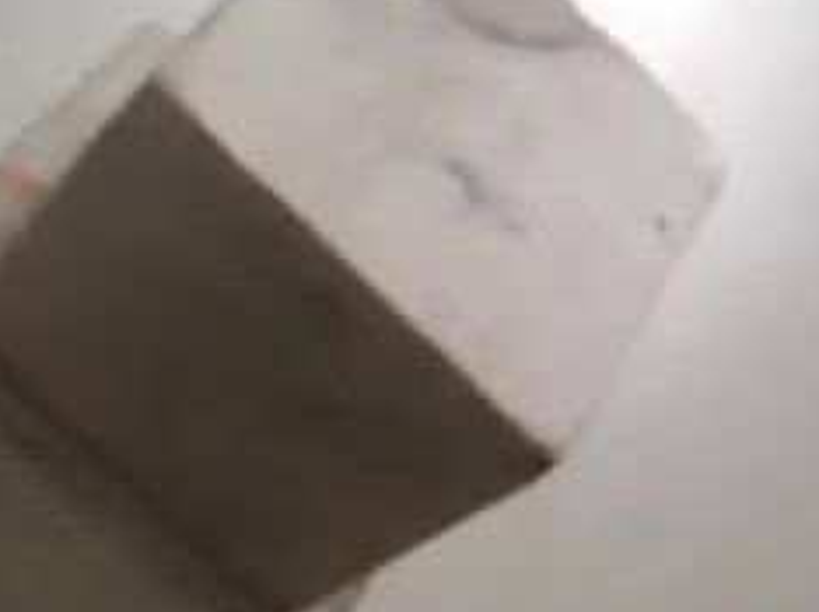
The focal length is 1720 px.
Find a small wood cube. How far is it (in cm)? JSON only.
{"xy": [334, 288], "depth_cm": 11.5}
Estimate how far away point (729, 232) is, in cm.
53.8
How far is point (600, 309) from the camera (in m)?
0.124
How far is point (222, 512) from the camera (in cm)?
13.7
